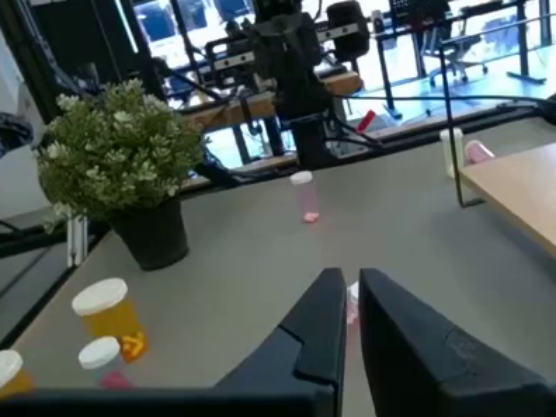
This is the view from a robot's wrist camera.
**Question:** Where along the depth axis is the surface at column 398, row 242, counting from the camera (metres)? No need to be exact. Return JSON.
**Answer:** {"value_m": 0.55}

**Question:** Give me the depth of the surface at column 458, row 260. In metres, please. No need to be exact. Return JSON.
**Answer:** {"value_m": 0.48}

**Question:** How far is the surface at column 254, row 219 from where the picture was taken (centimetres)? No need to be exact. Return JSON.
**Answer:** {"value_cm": 72}

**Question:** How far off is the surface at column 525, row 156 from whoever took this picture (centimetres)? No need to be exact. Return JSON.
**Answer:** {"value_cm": 51}

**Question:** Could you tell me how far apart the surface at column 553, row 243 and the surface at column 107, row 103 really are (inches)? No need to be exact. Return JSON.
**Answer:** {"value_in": 21}

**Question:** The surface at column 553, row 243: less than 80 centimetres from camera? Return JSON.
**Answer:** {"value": true}

